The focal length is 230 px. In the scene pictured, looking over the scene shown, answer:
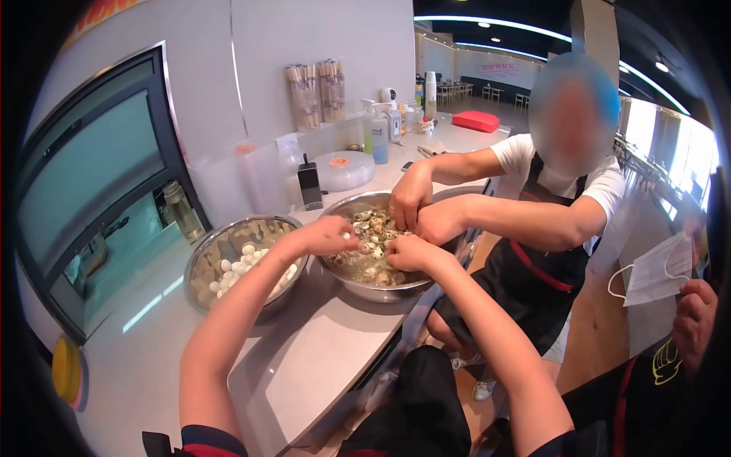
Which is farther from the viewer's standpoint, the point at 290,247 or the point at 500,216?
the point at 500,216

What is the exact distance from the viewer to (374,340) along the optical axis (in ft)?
1.16

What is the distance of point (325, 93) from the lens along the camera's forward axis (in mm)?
747

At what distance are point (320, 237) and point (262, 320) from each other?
208 mm

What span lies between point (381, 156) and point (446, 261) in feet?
2.23

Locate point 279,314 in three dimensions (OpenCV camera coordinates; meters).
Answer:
(-0.166, 0.159, 0.381)

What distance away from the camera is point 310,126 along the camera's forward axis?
2.352 ft

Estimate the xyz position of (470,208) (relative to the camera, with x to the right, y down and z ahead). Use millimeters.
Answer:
(167, -31, 363)

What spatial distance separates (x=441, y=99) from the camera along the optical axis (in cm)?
648.3

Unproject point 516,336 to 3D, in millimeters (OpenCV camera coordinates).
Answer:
(175, 130, 216)

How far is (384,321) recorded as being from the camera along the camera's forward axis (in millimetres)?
382

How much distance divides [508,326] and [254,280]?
0.31 metres

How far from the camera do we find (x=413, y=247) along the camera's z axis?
0.35 m

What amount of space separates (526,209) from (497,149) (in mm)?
344

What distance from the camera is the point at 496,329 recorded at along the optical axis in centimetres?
23.0

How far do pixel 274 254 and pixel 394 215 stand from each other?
280 millimetres

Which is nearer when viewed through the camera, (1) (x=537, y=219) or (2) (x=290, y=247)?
(2) (x=290, y=247)

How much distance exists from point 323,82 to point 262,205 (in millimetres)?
502

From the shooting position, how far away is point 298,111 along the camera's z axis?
26.76 inches

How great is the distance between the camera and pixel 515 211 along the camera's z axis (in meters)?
0.33
